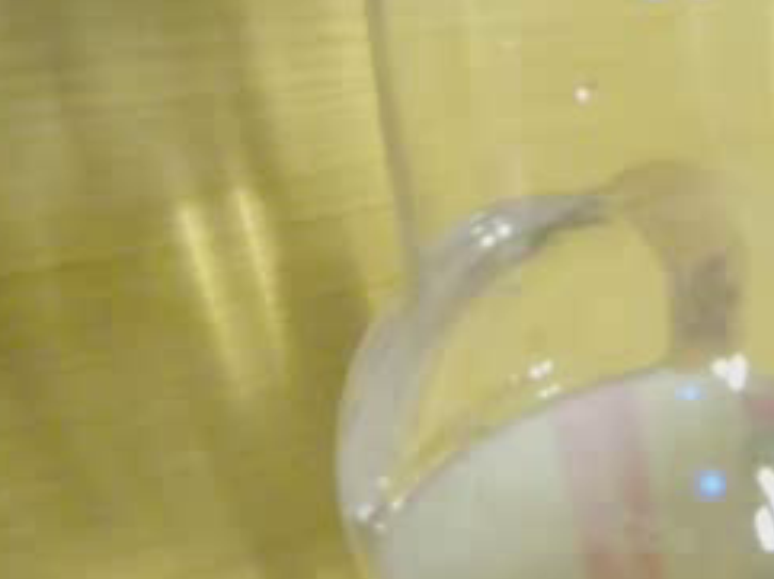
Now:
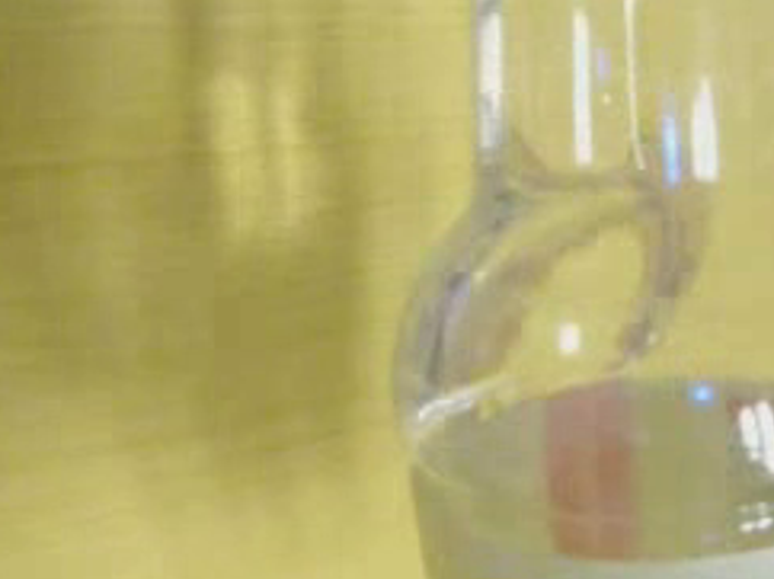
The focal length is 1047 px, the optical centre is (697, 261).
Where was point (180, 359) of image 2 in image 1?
[211, 472]
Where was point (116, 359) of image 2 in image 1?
[140, 480]
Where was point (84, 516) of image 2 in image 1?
out of view
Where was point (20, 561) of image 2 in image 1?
out of view
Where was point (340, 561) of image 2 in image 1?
out of view
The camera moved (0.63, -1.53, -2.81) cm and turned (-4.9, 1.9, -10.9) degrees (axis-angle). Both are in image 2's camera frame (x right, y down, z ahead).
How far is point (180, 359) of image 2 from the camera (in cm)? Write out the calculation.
Match in image 1: (211, 472)
Lens distortion: too large to triangulate
Depth by eye ≈ 26.0 cm
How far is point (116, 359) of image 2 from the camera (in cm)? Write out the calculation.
Match in image 1: (140, 480)
Lens distortion: too large to triangulate
Depth by eye ≈ 24.8 cm
